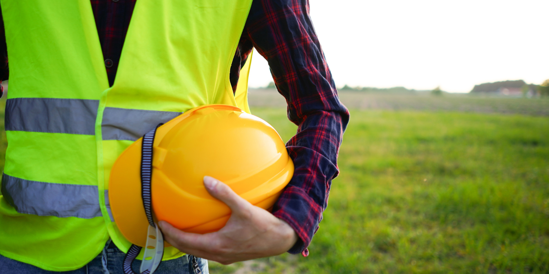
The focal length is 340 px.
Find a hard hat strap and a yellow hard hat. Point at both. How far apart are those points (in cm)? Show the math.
Hard hat strap: at (148, 172), depth ≈ 46.4 cm
Yellow hard hat: at (197, 159), depth ≈ 46.5 cm
Offset in the image plane ≈ 7.1 cm
Depth offset = 46.5 − 46.4 = 0.1 cm
Straight-line distance = √(offset in the image plane² + depth offset²) = √(7.1² + 0.1²) = 7.1 cm
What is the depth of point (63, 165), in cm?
46.3
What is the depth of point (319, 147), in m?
0.52
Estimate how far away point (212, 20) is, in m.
0.51
